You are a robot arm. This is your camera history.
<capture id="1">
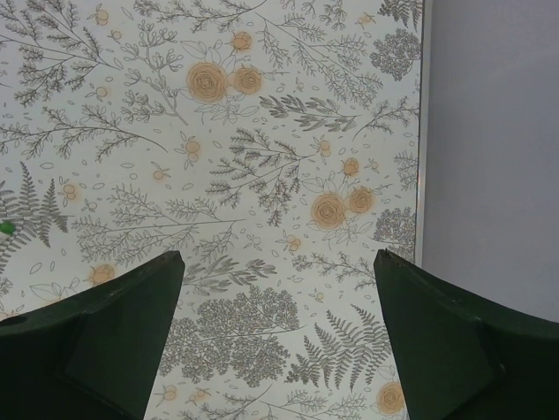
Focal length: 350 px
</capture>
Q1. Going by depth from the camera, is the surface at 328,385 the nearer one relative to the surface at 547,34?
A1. Nope.

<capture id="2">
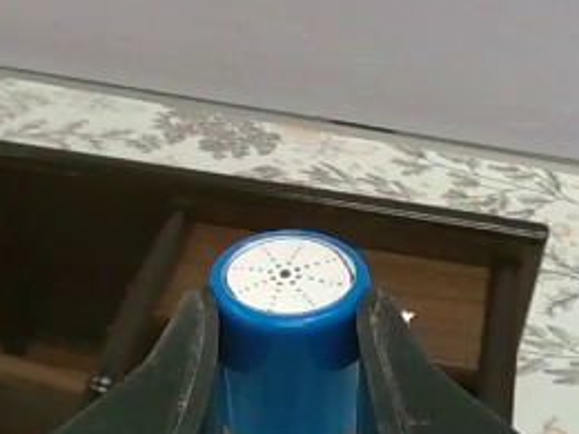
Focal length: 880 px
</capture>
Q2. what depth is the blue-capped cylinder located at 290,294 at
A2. 13.9 cm.

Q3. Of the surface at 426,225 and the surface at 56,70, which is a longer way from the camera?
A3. The surface at 56,70.

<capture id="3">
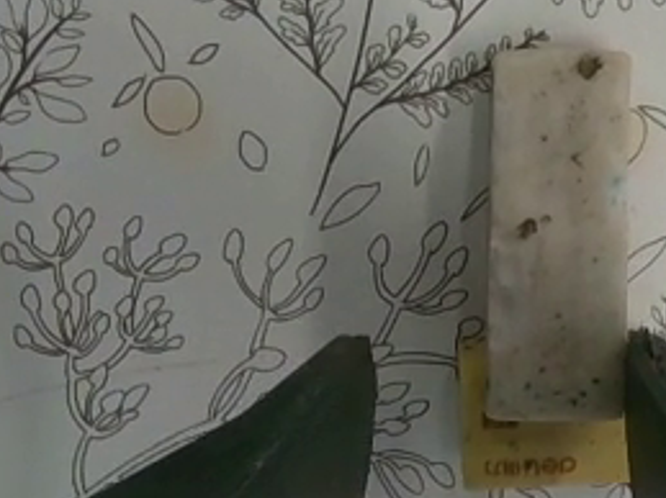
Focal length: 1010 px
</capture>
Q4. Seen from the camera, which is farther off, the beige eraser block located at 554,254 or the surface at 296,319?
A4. The surface at 296,319.

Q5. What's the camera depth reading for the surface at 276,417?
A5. 10.9 cm.

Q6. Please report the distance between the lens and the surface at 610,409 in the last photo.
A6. 14.2 cm.

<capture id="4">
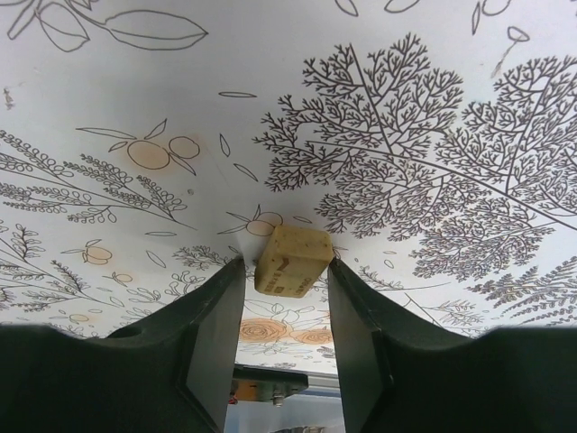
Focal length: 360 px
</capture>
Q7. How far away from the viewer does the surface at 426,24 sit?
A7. 7.7 cm.

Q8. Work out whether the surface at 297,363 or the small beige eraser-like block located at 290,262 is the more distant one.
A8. The surface at 297,363.

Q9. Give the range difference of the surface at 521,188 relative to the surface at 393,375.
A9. 6.7 cm.

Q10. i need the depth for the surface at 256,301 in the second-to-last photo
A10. 16.9 cm.

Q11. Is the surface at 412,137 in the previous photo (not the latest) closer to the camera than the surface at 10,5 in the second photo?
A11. Yep.

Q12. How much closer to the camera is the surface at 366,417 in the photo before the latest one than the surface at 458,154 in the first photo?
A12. 26.0 cm.

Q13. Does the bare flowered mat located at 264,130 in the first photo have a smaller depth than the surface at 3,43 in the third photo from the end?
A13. Yep.

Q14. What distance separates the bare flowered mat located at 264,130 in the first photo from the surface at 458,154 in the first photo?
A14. 22.8 cm.

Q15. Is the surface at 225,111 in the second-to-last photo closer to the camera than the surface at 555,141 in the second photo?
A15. Yep.

